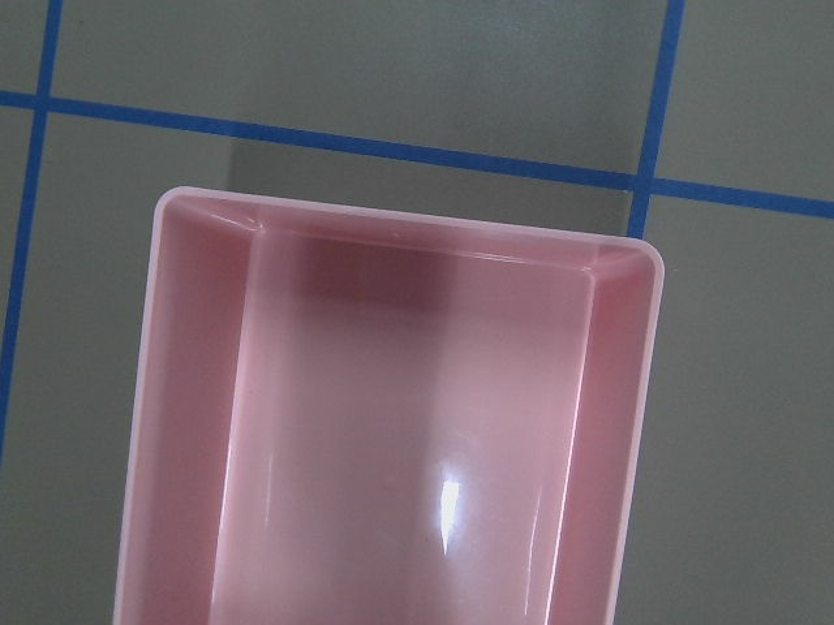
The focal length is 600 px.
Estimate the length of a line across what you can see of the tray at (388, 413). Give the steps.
True size ≈ 24.7 cm
Edge pixels: (136, 404), (635, 460)
Size in the image = √((635 - 136)² + (460 - 404)²) = 502 px
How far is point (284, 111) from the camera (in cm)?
39.6
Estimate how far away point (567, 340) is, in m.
0.381
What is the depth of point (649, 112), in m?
0.373
